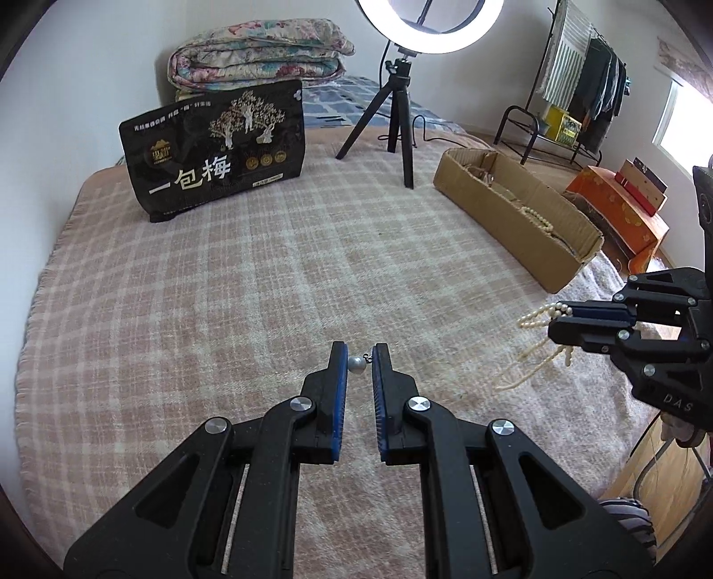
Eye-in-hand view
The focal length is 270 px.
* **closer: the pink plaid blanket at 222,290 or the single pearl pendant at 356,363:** the single pearl pendant
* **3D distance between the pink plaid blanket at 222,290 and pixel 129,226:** 20.1 centimeters
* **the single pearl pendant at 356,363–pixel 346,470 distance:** 10.0 centimeters
